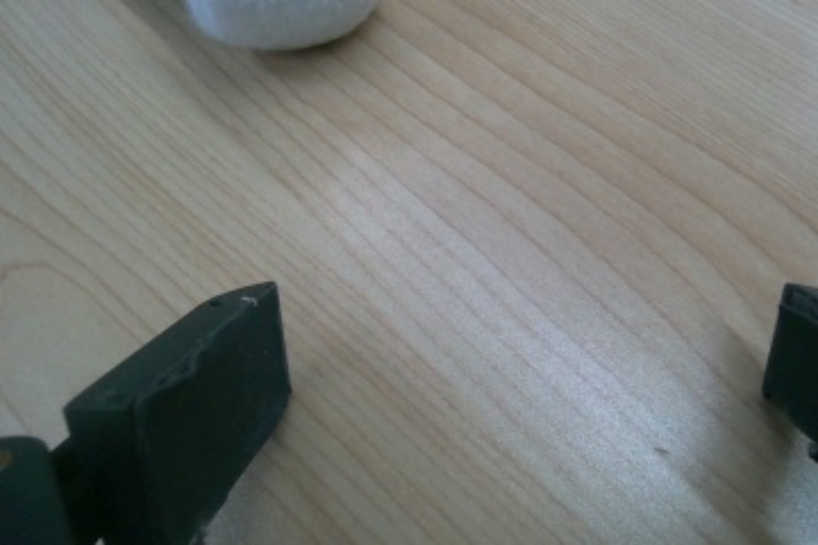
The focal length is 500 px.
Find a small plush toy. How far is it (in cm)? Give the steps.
Pixel: (253, 23)
Edges: (196, 24), (357, 24)
Size in pixels = 357 - 196 = 161 px
Physical size ≈ 3.9 cm
Distance from the camera = focal length · physical size / size in pixels = 500 · 3.9 / 161 = 12.1 cm
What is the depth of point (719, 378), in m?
0.098
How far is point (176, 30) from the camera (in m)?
0.144
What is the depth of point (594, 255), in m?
0.110
